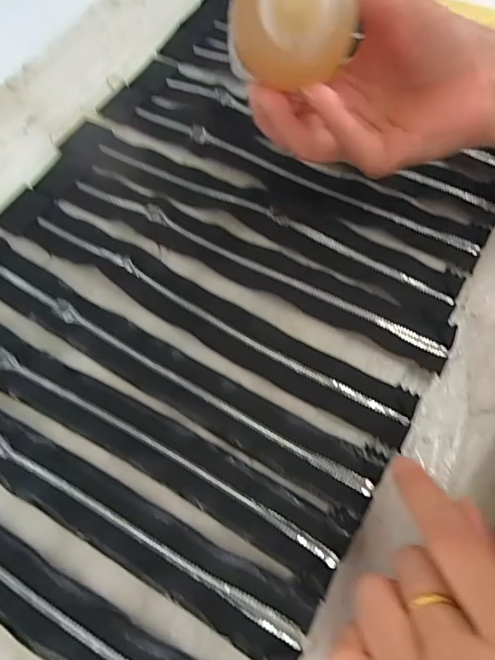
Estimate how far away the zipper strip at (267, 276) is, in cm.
28.5
